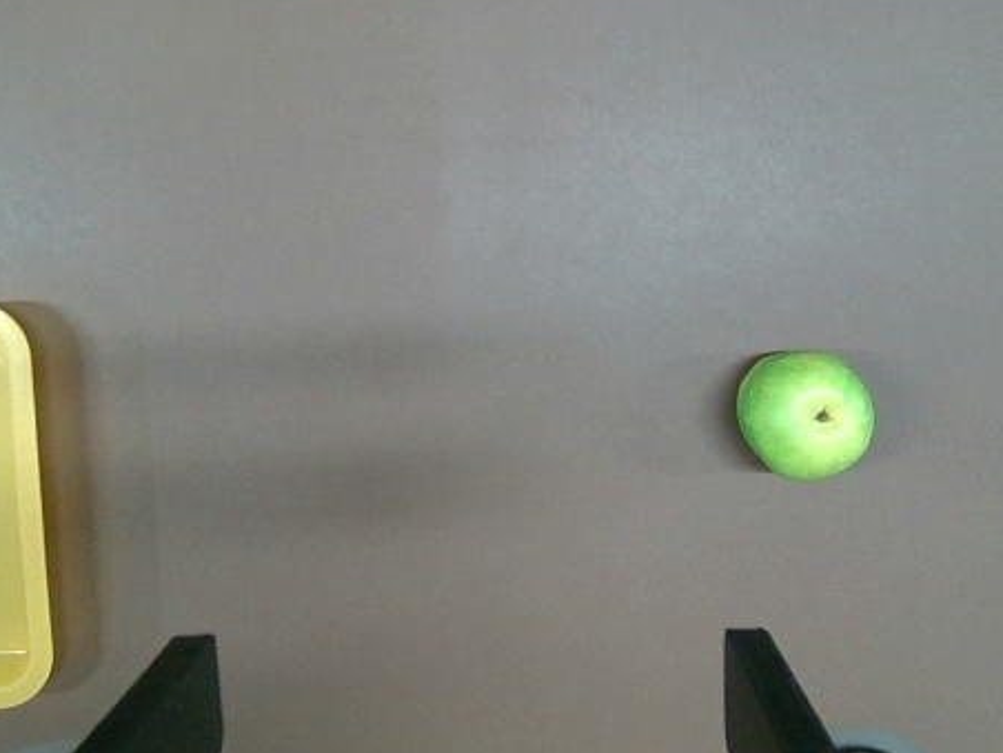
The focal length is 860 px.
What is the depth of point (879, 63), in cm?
54.4
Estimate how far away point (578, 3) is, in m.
0.540
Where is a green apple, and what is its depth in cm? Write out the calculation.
Pixel: (802, 403)
Edges: (737, 415), (873, 415)
Size in the image = 873 − 737 = 136 px
Physical size ≈ 7.8 cm
Depth = focal length × physical size / size in the image = 860 × 7.8 / 136 = 49.3 cm
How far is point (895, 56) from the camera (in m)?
0.543
